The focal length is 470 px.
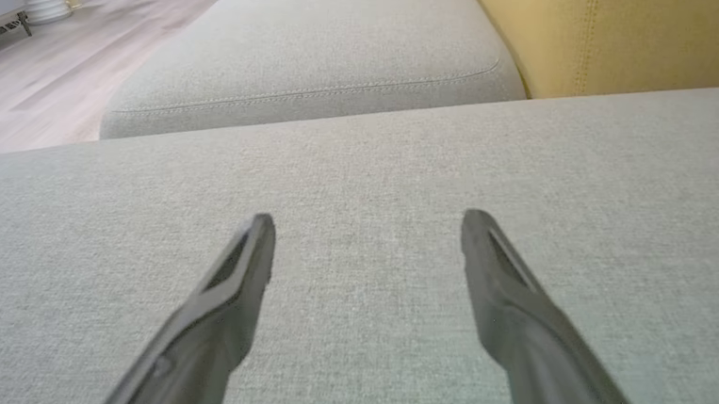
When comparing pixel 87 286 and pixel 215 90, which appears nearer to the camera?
pixel 87 286

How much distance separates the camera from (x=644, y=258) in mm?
207

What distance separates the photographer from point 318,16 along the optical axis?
26.58 inches

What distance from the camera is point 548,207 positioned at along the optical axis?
242 millimetres

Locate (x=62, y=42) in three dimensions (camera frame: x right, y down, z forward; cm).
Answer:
(-160.1, -86.0, 246.1)

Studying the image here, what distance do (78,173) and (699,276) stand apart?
39.9 cm

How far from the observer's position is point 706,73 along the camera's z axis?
44.9 cm

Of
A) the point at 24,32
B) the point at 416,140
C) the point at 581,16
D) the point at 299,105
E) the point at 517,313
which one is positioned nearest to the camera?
the point at 517,313

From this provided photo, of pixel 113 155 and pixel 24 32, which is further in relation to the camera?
pixel 24 32

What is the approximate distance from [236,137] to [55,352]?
8.57 inches

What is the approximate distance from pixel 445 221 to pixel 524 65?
0.44m

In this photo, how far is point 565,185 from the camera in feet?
0.84

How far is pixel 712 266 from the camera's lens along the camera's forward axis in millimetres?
198

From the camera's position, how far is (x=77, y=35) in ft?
8.44

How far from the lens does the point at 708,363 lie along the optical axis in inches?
6.48

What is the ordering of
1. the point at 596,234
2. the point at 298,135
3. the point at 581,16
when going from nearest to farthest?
the point at 596,234, the point at 298,135, the point at 581,16

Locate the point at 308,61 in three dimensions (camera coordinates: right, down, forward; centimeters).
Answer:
(-6.4, -17.6, 57.6)

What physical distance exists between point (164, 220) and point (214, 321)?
0.22 meters

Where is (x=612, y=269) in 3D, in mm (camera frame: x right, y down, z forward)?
(111, 30, 203)

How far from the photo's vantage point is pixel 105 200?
308 mm

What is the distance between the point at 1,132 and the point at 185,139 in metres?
1.52

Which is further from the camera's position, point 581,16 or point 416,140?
point 581,16

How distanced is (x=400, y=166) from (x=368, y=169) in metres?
0.02
